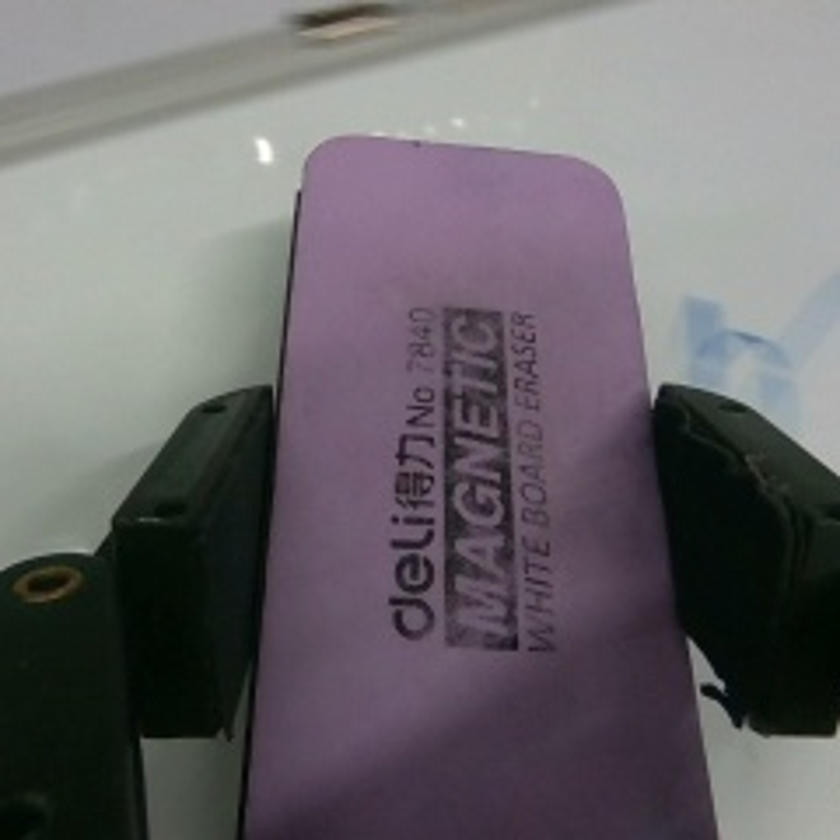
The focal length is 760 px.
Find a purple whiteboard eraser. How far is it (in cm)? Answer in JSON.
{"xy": [477, 694], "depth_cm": 7.7}
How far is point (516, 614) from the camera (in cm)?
8.1
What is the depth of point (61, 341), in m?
0.13
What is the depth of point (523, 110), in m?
0.17
